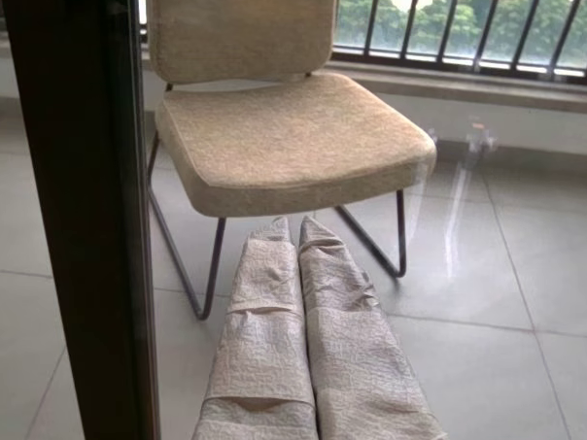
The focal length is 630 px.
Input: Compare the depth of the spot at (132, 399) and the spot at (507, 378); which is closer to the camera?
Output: The spot at (132, 399)
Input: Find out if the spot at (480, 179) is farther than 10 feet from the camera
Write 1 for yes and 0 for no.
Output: 0
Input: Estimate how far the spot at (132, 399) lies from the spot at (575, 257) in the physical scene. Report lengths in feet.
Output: 5 feet
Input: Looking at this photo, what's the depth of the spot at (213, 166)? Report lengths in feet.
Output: 5 feet
